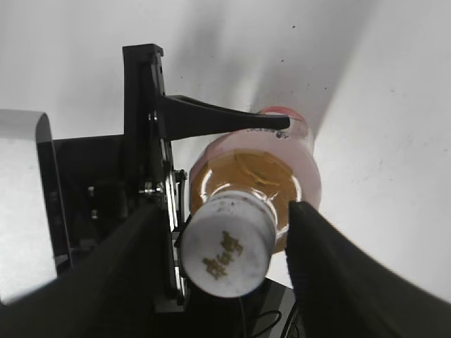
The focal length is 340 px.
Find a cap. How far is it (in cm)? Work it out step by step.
Location: (229, 236)
Endpoints: (213, 294), (242, 191)
Apparent size = √((242 − 213)² + (294 − 191)²) = 107 px
True size ≈ 3.1 cm
Distance = focal length × true size / apparent size = 340 × 3.1 / 107 = 9.9 cm
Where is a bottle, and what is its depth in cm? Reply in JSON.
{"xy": [246, 177], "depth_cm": 13.0}
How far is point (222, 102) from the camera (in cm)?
32.2
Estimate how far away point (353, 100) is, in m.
0.298
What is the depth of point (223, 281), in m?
0.100
